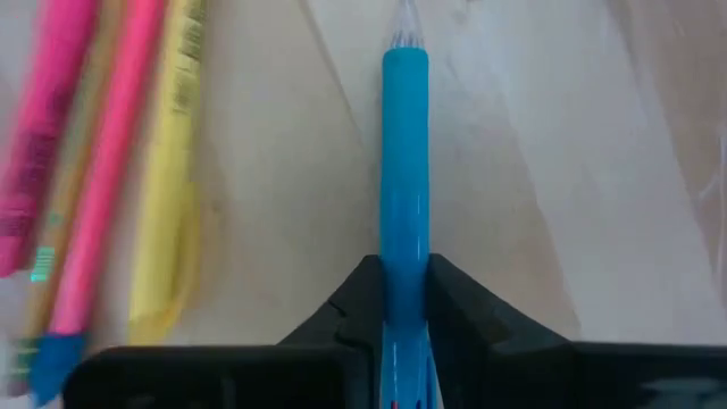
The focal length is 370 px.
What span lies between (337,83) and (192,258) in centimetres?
6.8

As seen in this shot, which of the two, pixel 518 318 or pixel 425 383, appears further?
pixel 425 383

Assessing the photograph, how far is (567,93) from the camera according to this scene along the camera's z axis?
0.356ft

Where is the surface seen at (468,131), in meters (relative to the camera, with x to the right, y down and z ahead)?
(0.031, -0.023, 0.110)

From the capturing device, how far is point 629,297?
11.4 cm

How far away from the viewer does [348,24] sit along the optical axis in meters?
0.108

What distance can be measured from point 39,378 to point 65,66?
91 millimetres

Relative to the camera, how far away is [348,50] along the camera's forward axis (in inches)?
4.28

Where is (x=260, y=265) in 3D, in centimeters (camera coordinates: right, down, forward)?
(-3.2, 1.8, 11.5)

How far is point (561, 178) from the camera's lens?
0.111m

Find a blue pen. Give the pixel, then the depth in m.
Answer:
(403, 172), 0.097 m

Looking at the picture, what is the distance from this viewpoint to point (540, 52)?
0.108 meters

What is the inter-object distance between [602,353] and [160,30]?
12.5cm

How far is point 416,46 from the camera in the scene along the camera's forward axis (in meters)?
0.108

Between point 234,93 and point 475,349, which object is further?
point 234,93

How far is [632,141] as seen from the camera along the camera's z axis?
10.9 cm

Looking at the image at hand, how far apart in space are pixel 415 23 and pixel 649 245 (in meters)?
0.098
